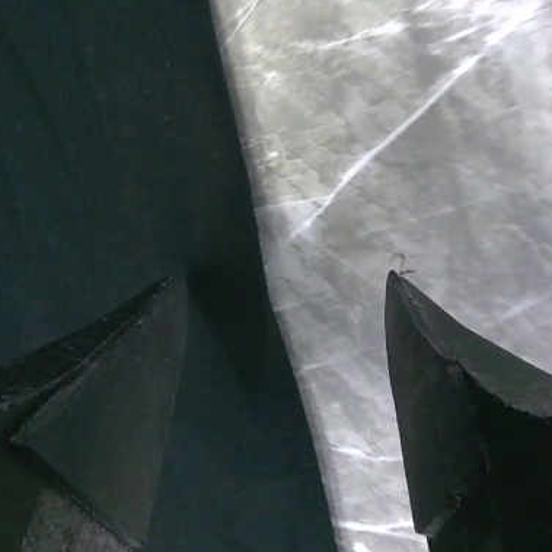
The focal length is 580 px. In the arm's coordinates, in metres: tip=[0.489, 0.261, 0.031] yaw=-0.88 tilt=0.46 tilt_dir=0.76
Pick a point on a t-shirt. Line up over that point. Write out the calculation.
T-shirt: at (16, 117)
Spot straight below the gripper: (287, 260)
Offset right in the image ≈ -0.069 m
Offset up in the image ≈ 0.041 m
Image right, in the arm's axes = (cos(yaw), sin(yaw)) = (cos(-0.88), sin(-0.88)) = (0.637, -0.771)
Image up, in the arm's axes = (-sin(yaw), cos(yaw)) = (0.771, 0.637)
Move = offset right × image right + offset up × image up = -0.069 × (0.637, -0.771) + 0.041 × (0.771, 0.637) = (-0.012, 0.079) m
Target = tip + move = (0.489, 0.261) + (-0.012, 0.079) = (0.477, 0.340) m
Distance to move = √((-0.012)² + 0.079²) = 0.080 m
Lined up before moving (within 0.02 m)? 0.080 ≥ 0.02, so no
